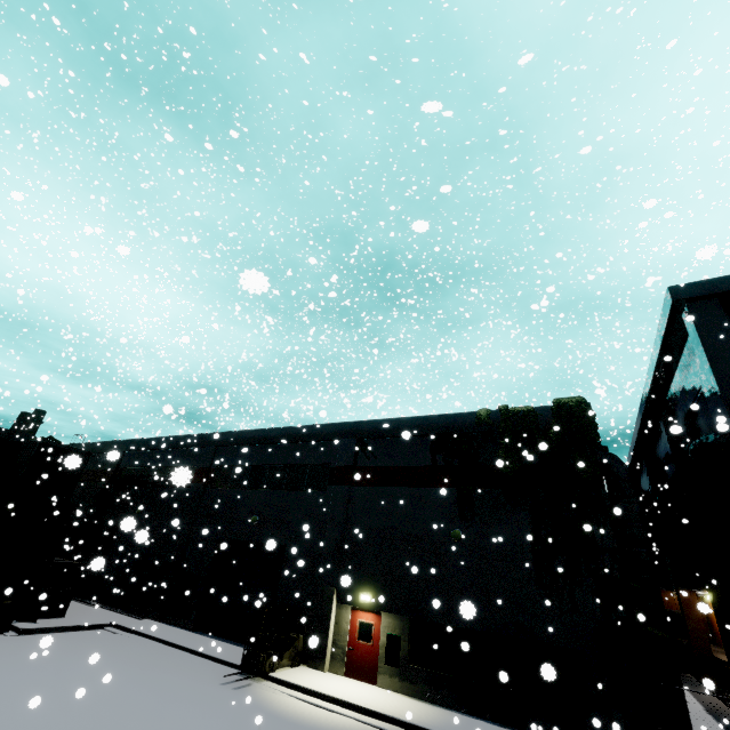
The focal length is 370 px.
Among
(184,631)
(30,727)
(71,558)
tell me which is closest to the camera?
(30,727)

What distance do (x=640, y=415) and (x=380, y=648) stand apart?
901 inches

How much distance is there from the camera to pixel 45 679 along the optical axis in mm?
11638

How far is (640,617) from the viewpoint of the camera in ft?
16.8

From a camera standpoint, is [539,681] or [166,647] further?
[166,647]

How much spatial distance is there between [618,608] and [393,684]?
28.0 feet

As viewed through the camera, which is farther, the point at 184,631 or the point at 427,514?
the point at 184,631

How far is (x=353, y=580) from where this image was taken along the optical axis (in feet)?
53.7

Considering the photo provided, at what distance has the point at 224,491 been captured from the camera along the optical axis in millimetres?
22646

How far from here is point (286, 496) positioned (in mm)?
20269

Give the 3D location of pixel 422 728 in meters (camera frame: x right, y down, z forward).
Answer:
(1.70, 10.96, 10.97)

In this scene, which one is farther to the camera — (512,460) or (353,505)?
(353,505)

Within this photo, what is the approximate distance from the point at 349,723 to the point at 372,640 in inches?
148

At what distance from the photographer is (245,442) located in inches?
926

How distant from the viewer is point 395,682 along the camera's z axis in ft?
45.4

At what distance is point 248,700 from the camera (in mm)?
8515

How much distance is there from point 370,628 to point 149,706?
316 inches

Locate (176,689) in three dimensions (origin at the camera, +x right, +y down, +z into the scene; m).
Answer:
(-6.30, 10.86, 12.15)

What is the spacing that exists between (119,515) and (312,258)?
29228 mm

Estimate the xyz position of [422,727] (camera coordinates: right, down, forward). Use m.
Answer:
(1.70, 10.94, 10.98)

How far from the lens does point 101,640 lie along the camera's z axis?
16.5 m

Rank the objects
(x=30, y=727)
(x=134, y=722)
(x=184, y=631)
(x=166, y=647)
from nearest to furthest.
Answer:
(x=30, y=727)
(x=134, y=722)
(x=166, y=647)
(x=184, y=631)

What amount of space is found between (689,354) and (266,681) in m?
22.9
